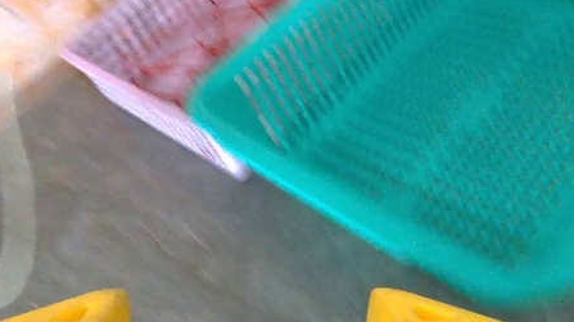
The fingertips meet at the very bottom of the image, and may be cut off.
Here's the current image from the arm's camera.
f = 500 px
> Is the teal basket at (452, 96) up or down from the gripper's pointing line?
Down.
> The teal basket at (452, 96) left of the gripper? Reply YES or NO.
NO.
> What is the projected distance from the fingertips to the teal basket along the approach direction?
12.4 inches.
